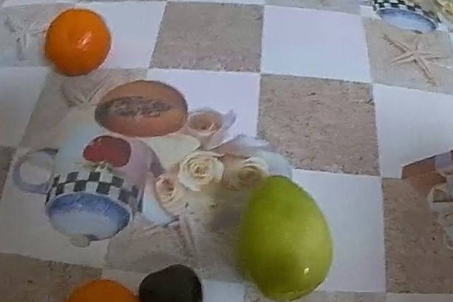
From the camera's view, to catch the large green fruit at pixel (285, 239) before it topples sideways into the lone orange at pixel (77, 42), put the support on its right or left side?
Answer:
left
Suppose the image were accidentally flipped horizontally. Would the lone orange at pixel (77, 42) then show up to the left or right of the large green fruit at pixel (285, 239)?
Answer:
right
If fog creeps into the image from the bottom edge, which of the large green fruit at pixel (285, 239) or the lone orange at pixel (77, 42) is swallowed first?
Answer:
the large green fruit
